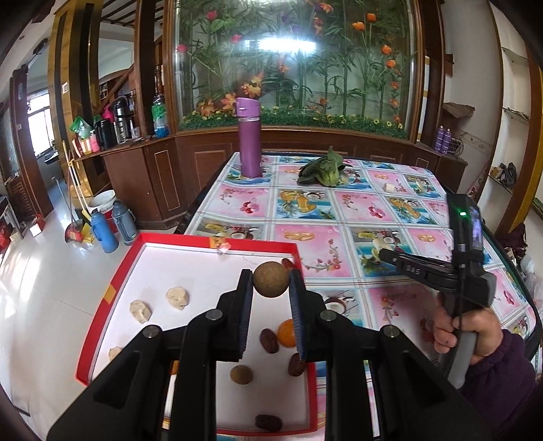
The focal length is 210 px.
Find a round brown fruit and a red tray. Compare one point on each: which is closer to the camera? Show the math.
Round brown fruit: at (270, 280), depth ~ 10.9 cm
Red tray: at (190, 242), depth ~ 31.8 cm
Compare the depths: 10.9 < 31.8
Closer to the camera: round brown fruit
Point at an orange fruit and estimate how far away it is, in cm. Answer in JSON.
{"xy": [287, 334], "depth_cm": 20.2}
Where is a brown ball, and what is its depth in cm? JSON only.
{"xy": [241, 375], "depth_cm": 16.4}
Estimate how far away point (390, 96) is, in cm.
116.1
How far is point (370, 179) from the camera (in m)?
0.58
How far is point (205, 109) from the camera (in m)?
1.24
